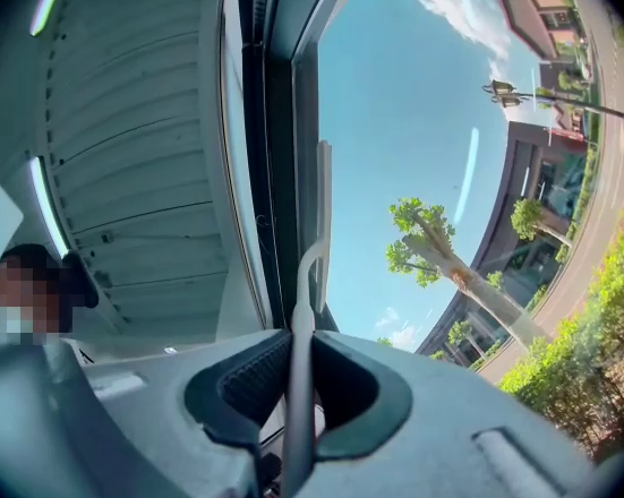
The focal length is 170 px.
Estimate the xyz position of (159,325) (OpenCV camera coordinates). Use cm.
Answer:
(-186.8, 95.9, 157.0)

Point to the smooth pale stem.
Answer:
(305,284)

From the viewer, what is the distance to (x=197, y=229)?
4.131 ft

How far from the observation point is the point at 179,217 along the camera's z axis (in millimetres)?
1165

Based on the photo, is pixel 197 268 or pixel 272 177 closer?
pixel 272 177

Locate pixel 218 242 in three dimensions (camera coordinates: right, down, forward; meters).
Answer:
(-0.814, -0.052, 1.368)

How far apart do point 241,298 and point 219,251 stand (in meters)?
0.858

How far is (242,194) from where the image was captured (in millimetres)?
335

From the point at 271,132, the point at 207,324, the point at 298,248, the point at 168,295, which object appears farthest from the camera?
the point at 207,324

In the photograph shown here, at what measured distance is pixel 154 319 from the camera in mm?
1524

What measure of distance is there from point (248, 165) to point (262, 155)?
0.148ft

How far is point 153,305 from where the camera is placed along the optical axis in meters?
1.441

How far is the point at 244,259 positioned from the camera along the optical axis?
0.391 metres

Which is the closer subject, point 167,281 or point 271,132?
point 271,132

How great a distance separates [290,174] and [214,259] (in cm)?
138.4

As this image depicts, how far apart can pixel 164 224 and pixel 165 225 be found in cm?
1.4

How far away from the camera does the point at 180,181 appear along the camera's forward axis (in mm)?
1049

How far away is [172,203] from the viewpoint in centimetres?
109.7
